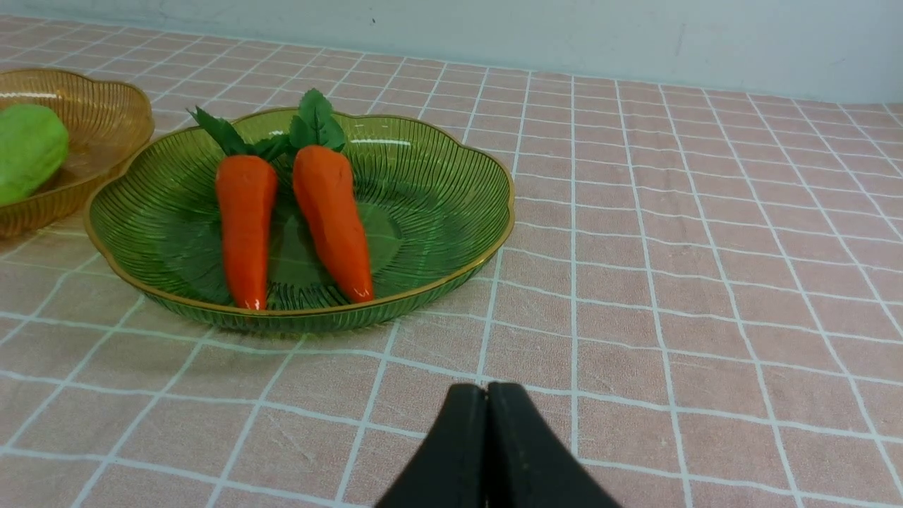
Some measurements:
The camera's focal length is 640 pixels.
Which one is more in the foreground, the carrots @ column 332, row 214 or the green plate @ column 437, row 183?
The carrots
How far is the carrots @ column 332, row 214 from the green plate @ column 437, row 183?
3.9 in
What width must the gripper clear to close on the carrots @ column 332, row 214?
1.4 in
